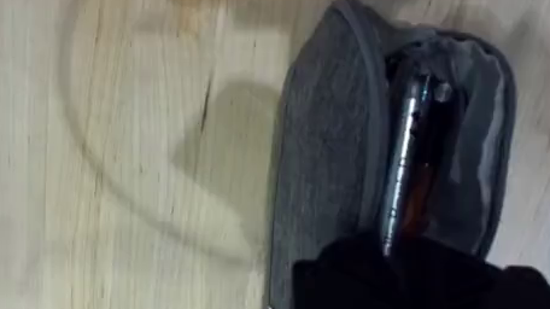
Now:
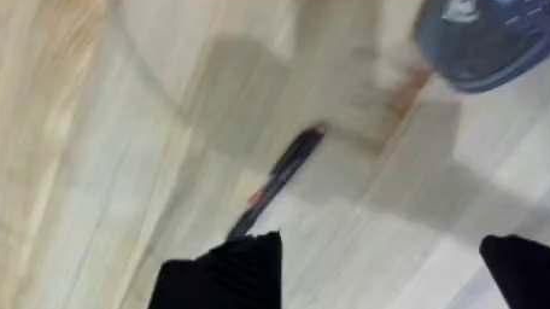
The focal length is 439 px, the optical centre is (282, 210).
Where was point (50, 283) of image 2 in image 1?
out of view
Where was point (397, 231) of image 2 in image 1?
out of view
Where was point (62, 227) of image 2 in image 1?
out of view
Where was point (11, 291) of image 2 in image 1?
out of view
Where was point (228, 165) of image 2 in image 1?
out of view
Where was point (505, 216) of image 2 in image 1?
out of view
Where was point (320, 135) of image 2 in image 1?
out of view
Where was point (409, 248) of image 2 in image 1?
out of view
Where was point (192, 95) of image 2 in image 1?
out of view
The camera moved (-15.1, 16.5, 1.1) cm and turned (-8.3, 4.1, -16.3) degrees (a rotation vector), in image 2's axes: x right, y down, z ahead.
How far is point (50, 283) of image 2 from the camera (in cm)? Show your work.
Match in image 1: out of view, so can't triangulate
Estimated depth ≈ 42.1 cm
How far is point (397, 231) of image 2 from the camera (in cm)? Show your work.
Match in image 1: out of view, so can't triangulate
Estimated depth ≈ 38.2 cm
